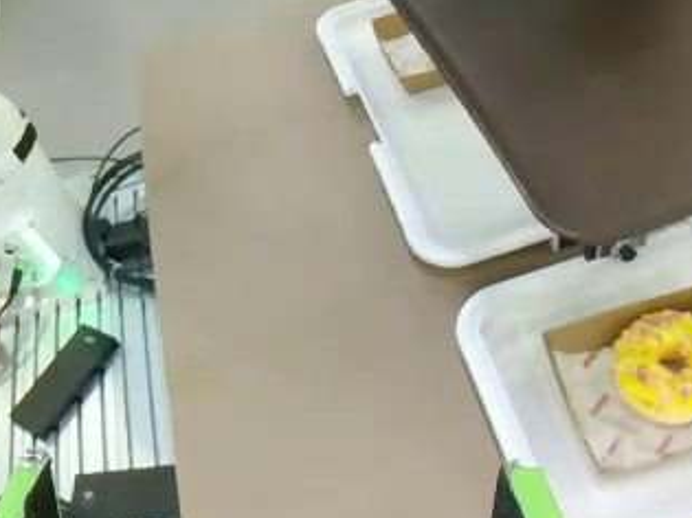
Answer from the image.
Pixel (71, 431) is less than 100 cm from camera, true?
yes
Of the two, pixel (126, 233) and pixel (495, 271), which one is farther back?
pixel (126, 233)
Which of pixel (231, 330) or pixel (326, 77) is the shorter distance from the camera?
pixel (231, 330)
how far between pixel (71, 431) and pixel (126, 233)
I need it in cm.
roughly 27.5 cm
